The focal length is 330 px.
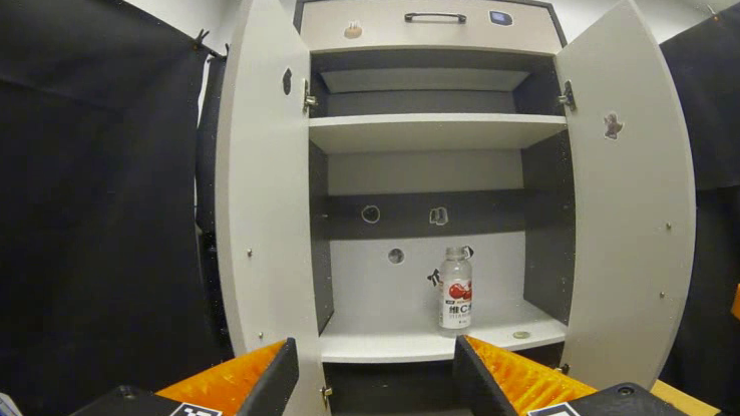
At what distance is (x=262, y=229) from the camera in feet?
1.030

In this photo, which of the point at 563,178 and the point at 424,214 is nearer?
the point at 563,178

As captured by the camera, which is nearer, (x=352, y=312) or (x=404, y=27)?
(x=404, y=27)

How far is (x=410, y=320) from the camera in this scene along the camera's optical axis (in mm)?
664

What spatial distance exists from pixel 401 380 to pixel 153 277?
79.8 cm

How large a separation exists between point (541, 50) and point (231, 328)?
671 millimetres

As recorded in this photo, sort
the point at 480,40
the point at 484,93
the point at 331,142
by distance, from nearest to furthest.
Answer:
the point at 480,40
the point at 331,142
the point at 484,93

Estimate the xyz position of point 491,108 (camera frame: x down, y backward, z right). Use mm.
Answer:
(-278, -716, 300)

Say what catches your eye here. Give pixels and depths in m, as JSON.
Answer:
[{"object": "cabinet", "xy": [431, 25], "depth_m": 0.482}, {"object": "bottle", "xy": [456, 289], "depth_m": 0.538}]

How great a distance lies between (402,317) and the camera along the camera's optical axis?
2.268 ft

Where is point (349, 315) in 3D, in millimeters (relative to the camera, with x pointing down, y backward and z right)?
(285, -710, -49)

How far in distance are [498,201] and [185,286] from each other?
1.026 m

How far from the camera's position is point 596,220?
41.2 cm

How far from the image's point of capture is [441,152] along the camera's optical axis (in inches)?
28.81

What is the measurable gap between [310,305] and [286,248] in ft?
0.456

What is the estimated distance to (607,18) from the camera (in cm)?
28.6

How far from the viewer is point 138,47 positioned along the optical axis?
67.8 cm

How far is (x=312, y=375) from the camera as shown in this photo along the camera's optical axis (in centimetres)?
42.6
